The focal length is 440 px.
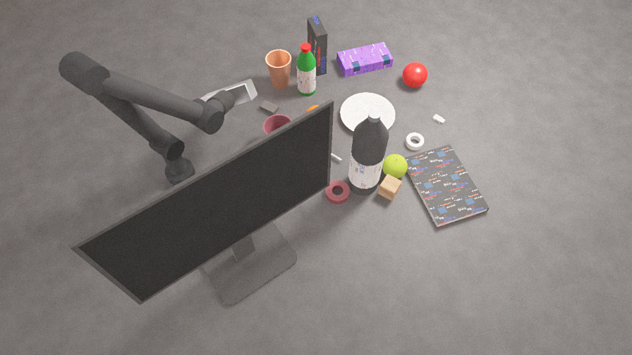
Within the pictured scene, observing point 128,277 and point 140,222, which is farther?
point 128,277

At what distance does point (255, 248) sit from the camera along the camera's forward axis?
1163 mm

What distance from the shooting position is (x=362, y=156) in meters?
1.097

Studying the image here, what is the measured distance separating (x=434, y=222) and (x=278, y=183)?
1.614 ft

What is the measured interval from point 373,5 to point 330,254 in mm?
1038

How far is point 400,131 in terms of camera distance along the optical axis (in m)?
1.380

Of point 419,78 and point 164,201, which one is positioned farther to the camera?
point 419,78

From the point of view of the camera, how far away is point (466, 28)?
163.2 cm

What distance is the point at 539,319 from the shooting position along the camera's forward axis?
3.527ft

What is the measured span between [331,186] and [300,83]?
1.235ft

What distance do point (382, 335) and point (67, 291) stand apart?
0.797 meters

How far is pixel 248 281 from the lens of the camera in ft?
3.660

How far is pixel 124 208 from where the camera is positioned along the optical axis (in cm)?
123.8

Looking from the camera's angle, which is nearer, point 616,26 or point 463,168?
point 463,168

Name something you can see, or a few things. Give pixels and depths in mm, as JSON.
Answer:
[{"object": "block", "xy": [269, 108], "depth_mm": 1409}, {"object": "cup", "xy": [278, 73], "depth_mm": 1400}, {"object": "bottle", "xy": [306, 71], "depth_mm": 1359}]

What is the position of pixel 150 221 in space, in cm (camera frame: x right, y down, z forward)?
(-29.0, 7.7, 77.1)

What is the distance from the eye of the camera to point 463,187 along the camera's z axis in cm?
124.8

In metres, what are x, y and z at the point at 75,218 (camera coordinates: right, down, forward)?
(-0.667, 0.115, 1.220)
